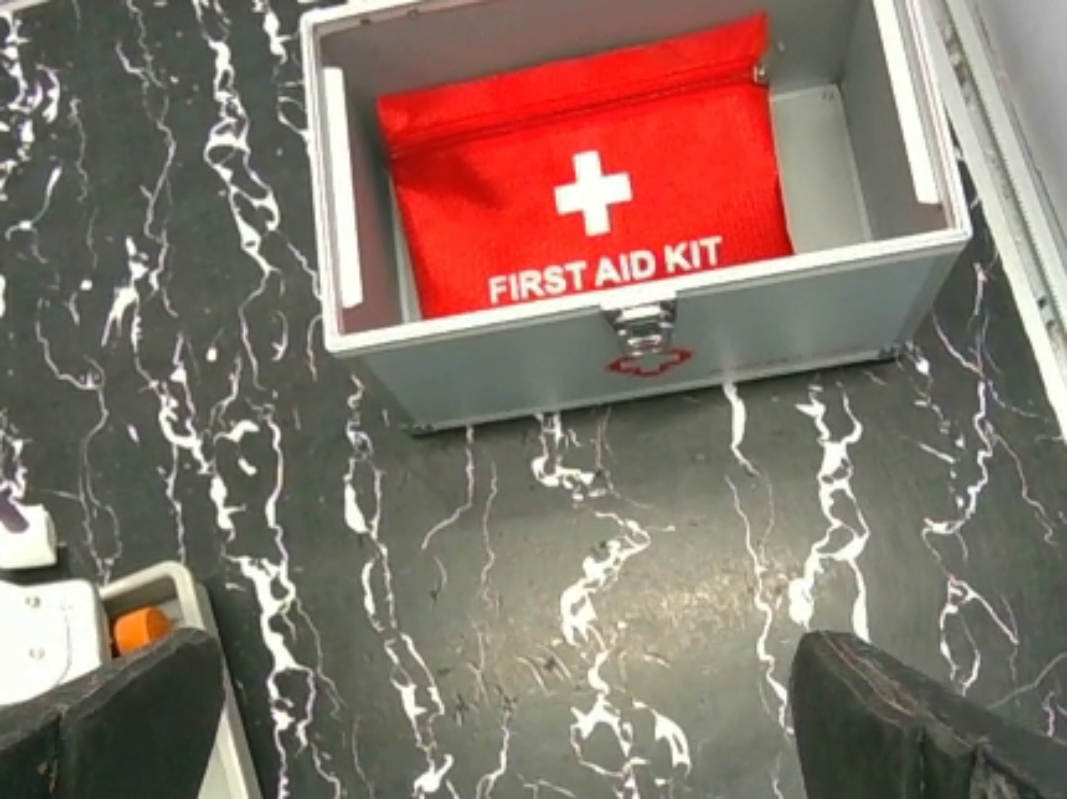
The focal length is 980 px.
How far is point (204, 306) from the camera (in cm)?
53.3
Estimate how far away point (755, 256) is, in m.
0.46
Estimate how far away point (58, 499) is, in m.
0.52
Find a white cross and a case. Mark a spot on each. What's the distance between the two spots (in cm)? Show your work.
White cross: at (596, 192), depth ≈ 45.9 cm
Case: at (415, 8), depth ≈ 41.9 cm
Difference across the image ≈ 10.4 cm
Depth difference = 45.9 − 41.9 = 4.0 cm
Total distance = √(difference across the image² + depth difference²) = √(10.4² + 4.0²) = 11.1 cm
